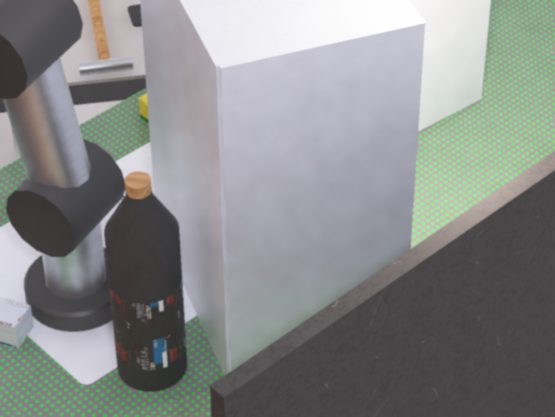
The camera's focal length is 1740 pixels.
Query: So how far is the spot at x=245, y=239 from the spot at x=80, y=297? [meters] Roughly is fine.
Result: 0.3 m
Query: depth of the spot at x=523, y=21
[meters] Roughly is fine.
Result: 2.7 m
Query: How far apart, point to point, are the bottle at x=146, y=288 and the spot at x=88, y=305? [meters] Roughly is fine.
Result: 0.2 m
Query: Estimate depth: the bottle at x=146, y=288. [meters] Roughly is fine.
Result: 2.0 m
